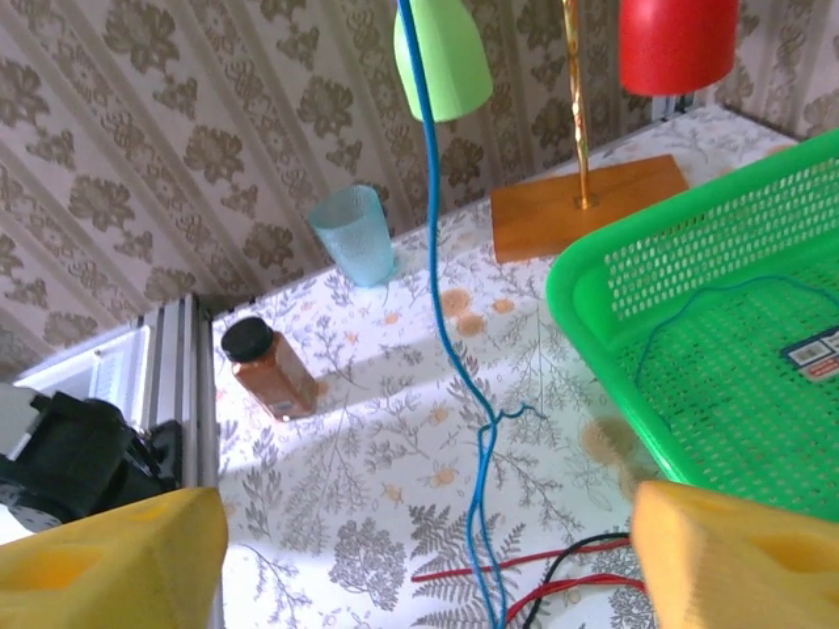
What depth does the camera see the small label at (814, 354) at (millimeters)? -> 387 millimeters.
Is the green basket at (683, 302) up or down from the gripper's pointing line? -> Down.
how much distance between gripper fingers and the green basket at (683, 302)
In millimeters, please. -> 424 millimeters.
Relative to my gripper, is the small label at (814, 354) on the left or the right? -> Right.
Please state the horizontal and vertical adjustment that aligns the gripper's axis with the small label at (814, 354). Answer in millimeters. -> Right 300 millimeters, down 120 millimeters.
